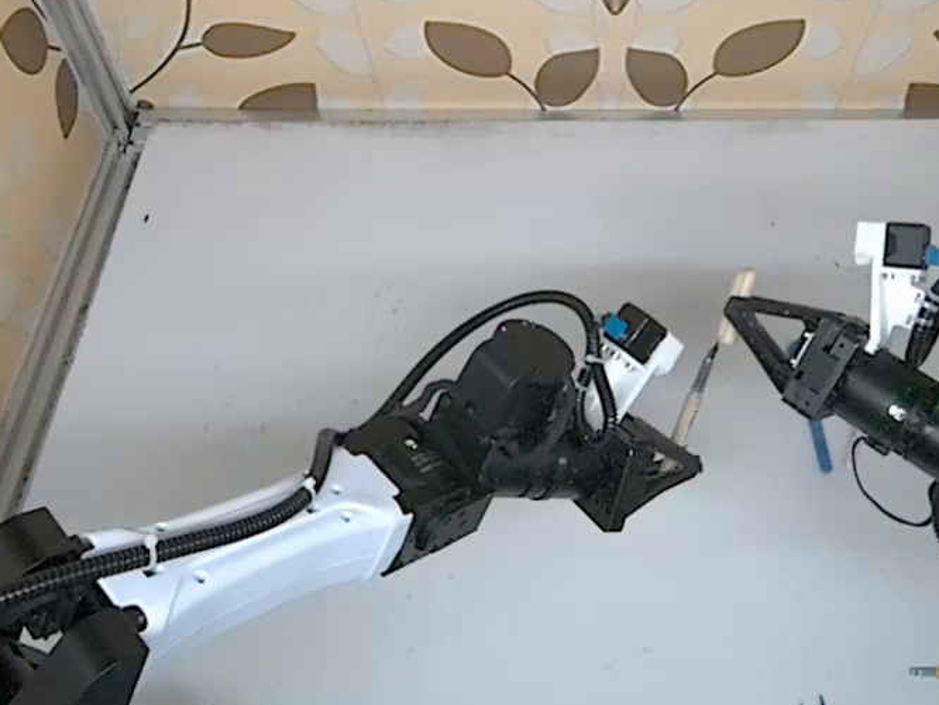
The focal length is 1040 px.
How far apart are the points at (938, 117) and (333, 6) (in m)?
0.717
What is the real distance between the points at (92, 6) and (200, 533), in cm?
82.8
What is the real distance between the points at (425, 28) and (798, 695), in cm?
76.5
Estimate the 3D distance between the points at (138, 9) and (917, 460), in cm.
92.5
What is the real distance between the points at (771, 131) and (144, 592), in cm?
91.3
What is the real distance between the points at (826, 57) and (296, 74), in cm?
61.4
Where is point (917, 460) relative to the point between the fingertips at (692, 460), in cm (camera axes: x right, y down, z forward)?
12.9, -2.7, -11.7
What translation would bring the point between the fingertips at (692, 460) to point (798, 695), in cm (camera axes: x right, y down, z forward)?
8.9, 19.5, 3.6
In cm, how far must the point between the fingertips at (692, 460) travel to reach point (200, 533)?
39.7
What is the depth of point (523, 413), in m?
0.649
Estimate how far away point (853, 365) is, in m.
0.694
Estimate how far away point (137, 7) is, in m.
1.146
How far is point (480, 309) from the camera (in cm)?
78.1
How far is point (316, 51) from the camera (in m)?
1.187
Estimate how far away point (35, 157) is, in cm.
107.0
